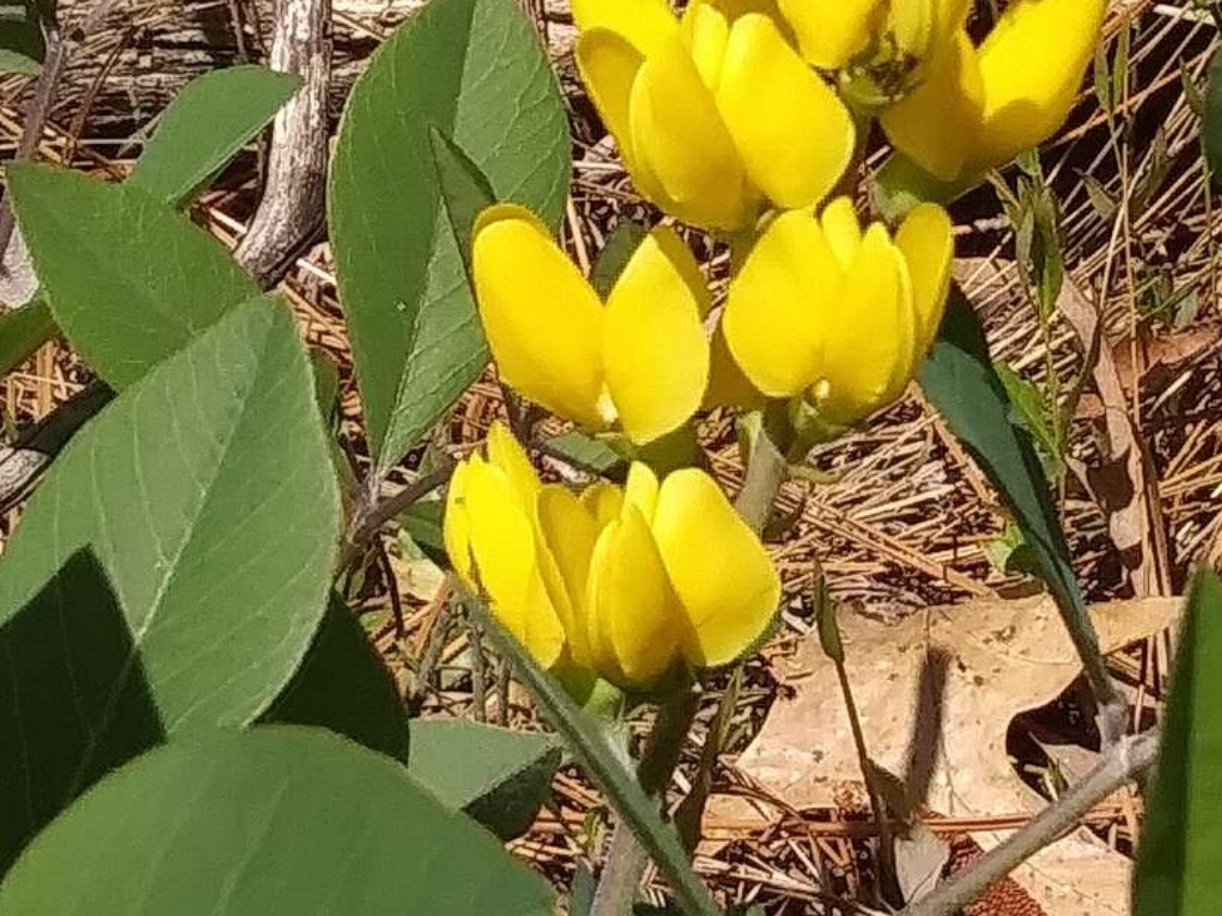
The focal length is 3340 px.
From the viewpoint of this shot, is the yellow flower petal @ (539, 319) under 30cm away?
No
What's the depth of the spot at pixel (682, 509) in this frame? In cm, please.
About 37.1cm
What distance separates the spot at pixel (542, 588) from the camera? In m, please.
About 0.383m
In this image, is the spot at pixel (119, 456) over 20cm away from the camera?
Yes
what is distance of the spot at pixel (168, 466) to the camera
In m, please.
About 0.409m
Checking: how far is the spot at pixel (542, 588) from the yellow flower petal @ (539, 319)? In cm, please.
About 3.1cm
